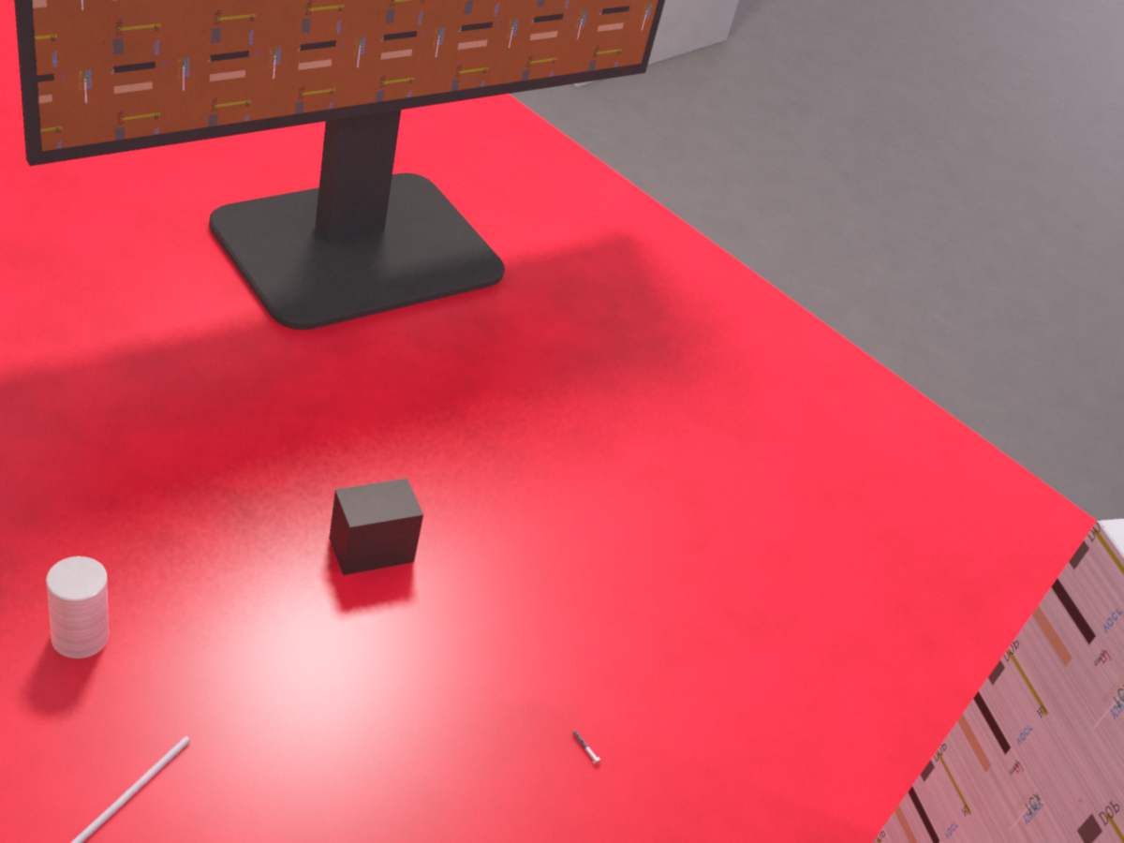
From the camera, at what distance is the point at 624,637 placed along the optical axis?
3.031ft

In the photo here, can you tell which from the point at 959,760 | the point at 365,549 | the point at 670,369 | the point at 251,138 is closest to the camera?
the point at 959,760

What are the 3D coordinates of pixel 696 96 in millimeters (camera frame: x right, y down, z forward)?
(324, -784, 3245)

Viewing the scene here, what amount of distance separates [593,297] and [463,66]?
9.13 inches

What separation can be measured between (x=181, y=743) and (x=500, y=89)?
1.998 feet

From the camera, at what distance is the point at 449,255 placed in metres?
1.182

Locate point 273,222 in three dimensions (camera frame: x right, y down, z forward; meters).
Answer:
(-0.249, -0.172, 1.165)

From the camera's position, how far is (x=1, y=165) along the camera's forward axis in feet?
3.811

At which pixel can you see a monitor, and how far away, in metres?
[306, 77], 1.020 metres

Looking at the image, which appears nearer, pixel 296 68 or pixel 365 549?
pixel 365 549

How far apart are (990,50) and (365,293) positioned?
3149 millimetres

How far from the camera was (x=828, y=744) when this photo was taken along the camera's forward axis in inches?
35.17

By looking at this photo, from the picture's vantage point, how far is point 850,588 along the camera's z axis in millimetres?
1001

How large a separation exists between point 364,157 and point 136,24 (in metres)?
0.246

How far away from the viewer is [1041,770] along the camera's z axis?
661 mm

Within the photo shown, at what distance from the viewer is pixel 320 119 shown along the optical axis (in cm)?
105.4

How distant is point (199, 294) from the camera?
43.00 inches
